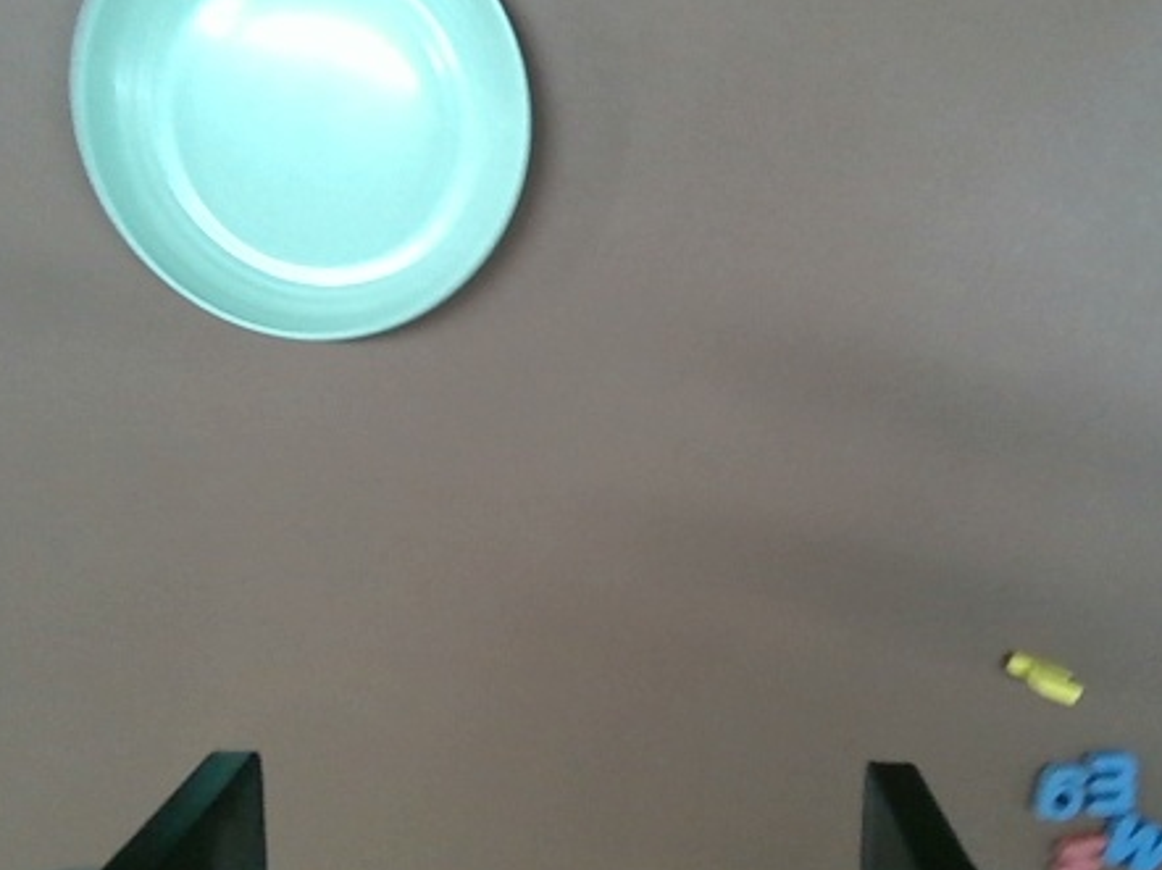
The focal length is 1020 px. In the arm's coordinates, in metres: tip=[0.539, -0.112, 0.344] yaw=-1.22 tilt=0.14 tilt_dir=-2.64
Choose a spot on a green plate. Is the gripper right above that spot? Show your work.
Green plate: pixel (301, 101)
Where the gripper would land: (591, 393)
Error right in the image ≈ -0.130 m
Error up in the image ≈ 0.141 m
Image right, in the arm's axes = (cos(yaw), sin(yaw)) = (cos(-1.22), sin(-1.22)) = (0.344, -0.939)
Image up, in the arm's axes = (-sin(yaw), cos(yaw)) = (0.939, 0.344)
Move = error right × image right + error up × image up = -0.130 × (0.344, -0.939) + 0.141 × (0.939, 0.344) = (0.088, 0.171) m
Goal = tip + move = (0.539, -0.112) + (0.088, 0.171) = (0.627, 0.059) m
Length of the move = √(0.088² + 0.171²) = 0.192 m
Lined up (within 0.02 m)? 0.192 ≥ 0.02, so no
